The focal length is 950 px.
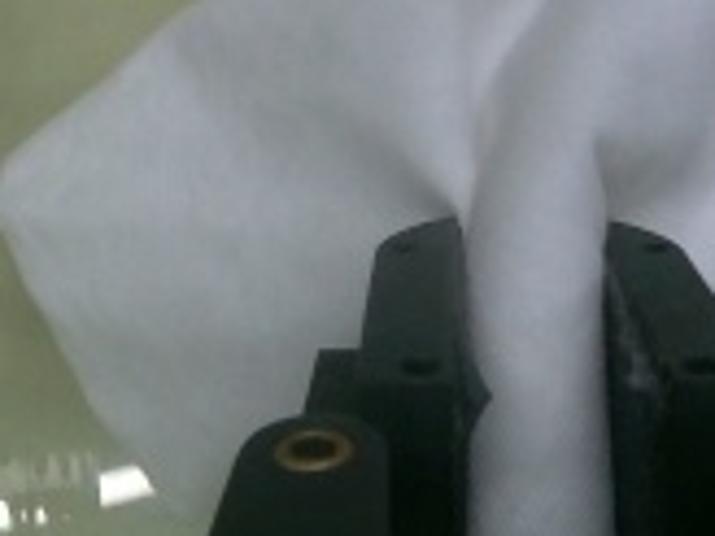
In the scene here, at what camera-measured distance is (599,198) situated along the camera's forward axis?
0.095 meters

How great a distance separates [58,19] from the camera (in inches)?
8.02

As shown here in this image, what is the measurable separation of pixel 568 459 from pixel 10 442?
0.119 metres

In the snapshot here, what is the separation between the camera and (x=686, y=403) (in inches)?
2.78

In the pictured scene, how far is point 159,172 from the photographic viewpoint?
0.468ft

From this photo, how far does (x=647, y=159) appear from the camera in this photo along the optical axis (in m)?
0.098

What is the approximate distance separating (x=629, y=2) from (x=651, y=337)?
0.044 metres

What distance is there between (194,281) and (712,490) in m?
0.083

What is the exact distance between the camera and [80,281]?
0.142 meters

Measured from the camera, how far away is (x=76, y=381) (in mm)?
175

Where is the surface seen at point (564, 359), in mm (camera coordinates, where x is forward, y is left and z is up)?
(88, -20, -9)

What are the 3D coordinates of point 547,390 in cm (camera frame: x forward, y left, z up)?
(8.7, -1.8, -1.1)

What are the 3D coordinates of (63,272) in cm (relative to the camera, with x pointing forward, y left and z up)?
(14.2, 4.3, -0.1)

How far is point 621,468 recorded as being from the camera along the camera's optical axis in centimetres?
8.3

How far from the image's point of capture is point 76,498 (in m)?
0.168
